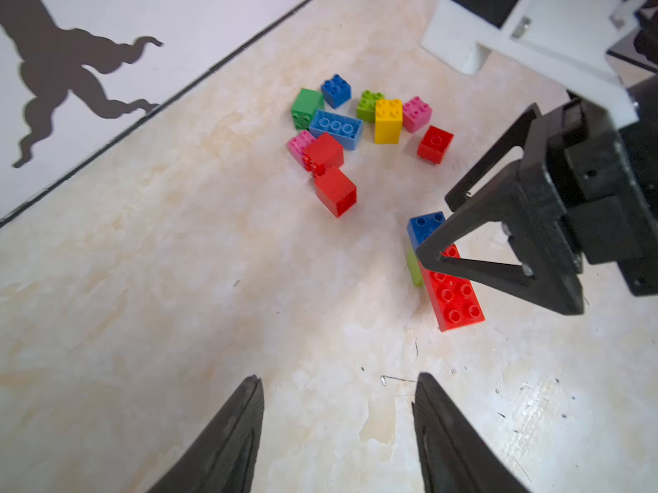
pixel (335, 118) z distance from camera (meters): 0.358
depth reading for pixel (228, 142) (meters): 0.384
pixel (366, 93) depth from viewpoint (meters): 0.366
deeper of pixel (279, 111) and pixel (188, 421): pixel (279, 111)
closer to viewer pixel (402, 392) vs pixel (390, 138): pixel (402, 392)
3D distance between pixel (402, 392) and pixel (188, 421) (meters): 0.200
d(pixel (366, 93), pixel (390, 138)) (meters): 0.071
